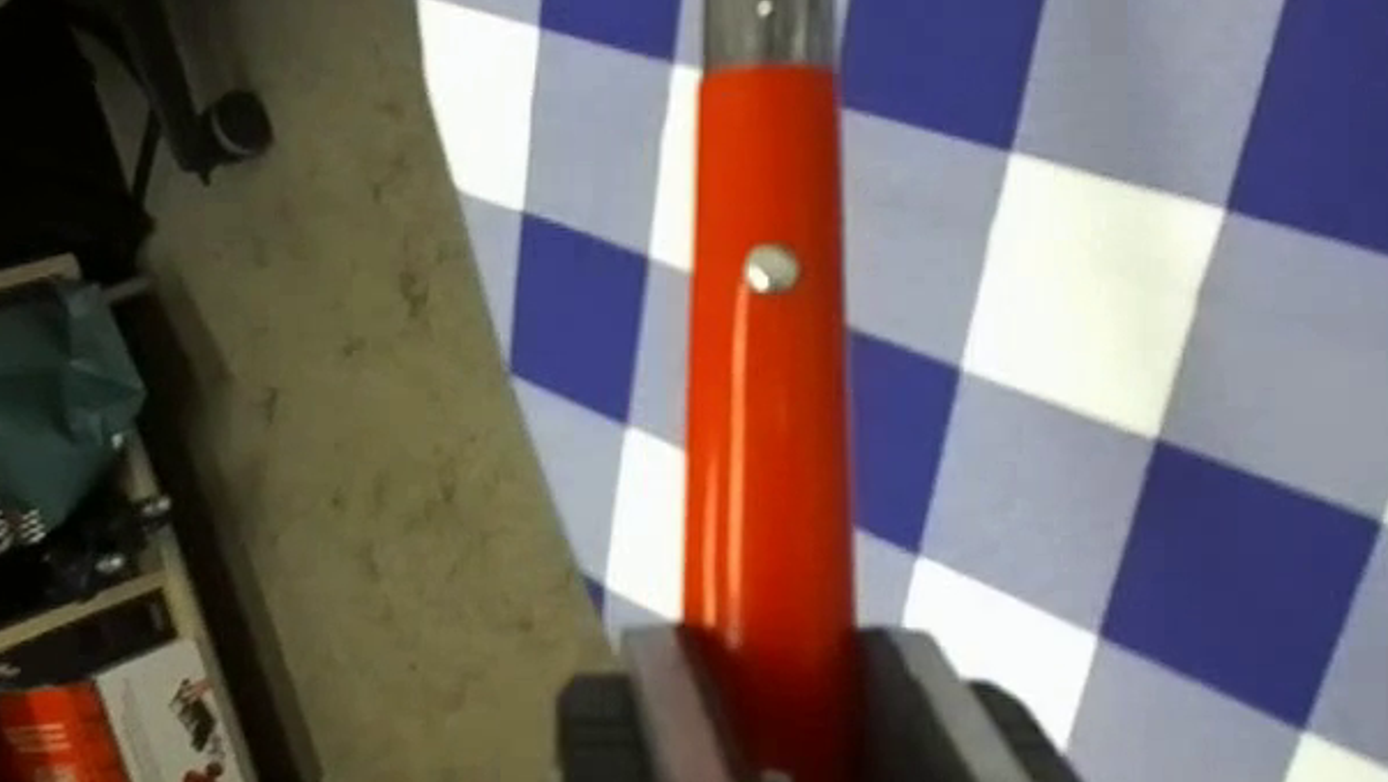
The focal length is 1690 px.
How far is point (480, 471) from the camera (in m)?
1.647
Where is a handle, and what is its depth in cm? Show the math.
Position in the image: (766, 400)
Endpoints: (687, 507), (848, 502)
Apparent size = √((848 − 687)² + (507 − 502)²) = 161 px
Actual size ≈ 1.6 cm
Depth = focal length × actual size ÷ apparent size = 1690 × 1.6 ÷ 161 = 16.8 cm
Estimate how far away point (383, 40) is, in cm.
156.5
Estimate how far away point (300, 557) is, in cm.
192.7
